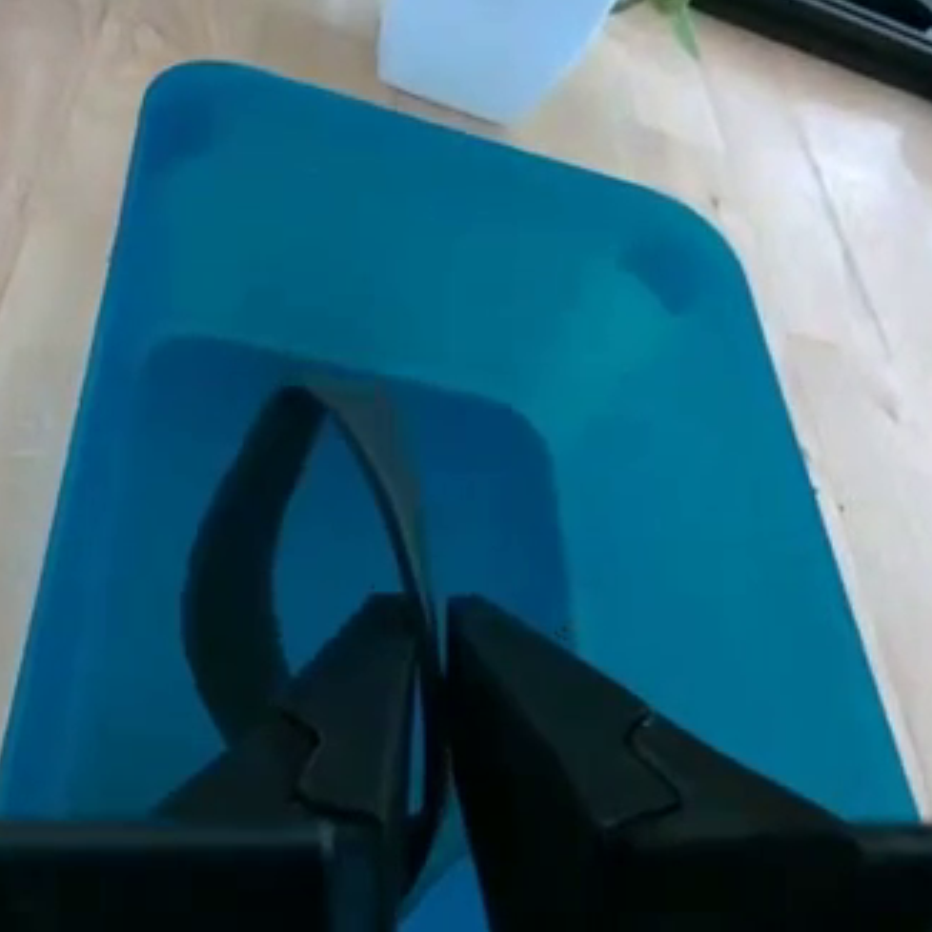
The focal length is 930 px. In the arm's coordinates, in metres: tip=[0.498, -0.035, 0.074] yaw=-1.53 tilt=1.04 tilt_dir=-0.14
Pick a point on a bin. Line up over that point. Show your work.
Bin: pixel (716, 524)
Where the gripper would land: (262, 823)
Offset right in the picture: about 0.079 m
Offset up in the picture: about 0.054 m
Picture right, in the arm's axes = (cos(yaw), sin(yaw)) = (cos(-1.53), sin(-1.53)) = (0.041, -0.999)
Picture up, in the arm's axes = (-sin(yaw), cos(yaw)) = (0.999, 0.041)
Move = offset right * picture right + offset up * picture up = 0.079 * (0.041, -0.999) + 0.054 * (0.999, 0.041) = (0.057, -0.077) m
New position = tip + move = (0.498, -0.035) + (0.057, -0.077) = (0.555, -0.112) m
Distance to move = sqrt(0.057^2 + (-0.077)^2) = 0.096 m
Lined up to begin with (within 0.02 m)? 0.096 >= 0.02, so no
